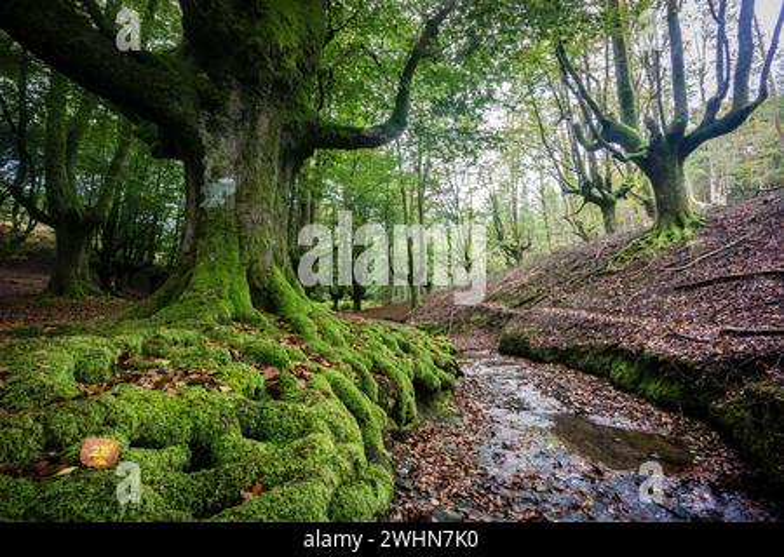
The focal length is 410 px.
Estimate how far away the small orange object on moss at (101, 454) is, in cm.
243.6
